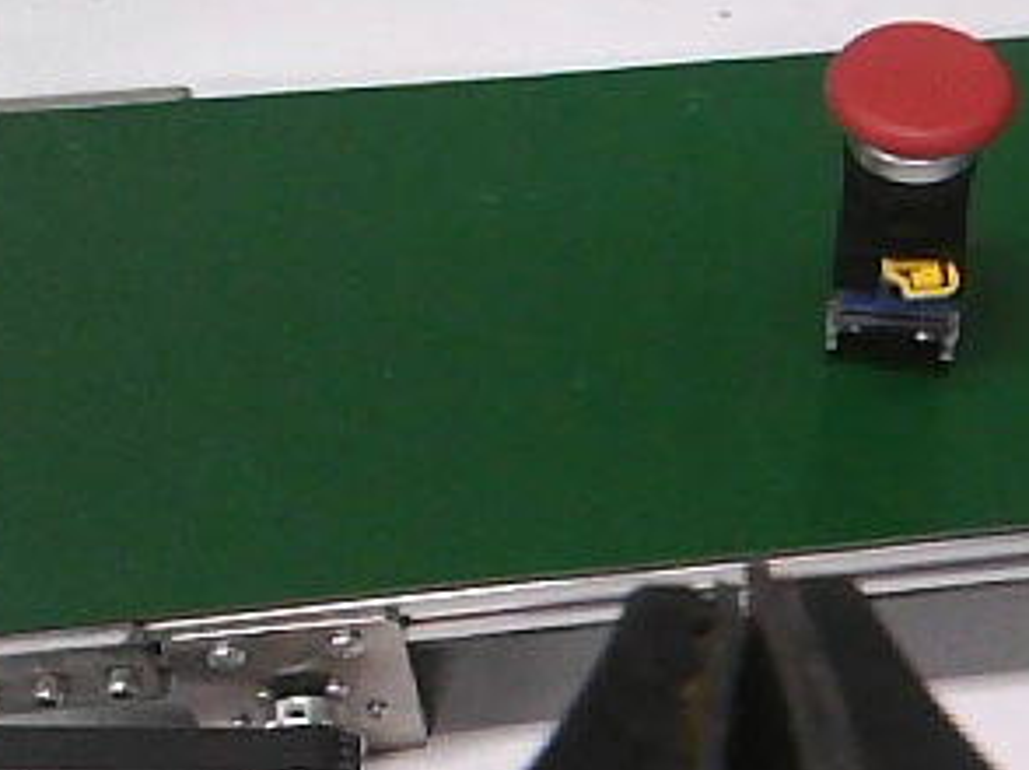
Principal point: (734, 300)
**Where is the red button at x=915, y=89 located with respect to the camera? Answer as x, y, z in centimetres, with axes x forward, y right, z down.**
[34.8, 3.7, -4.3]

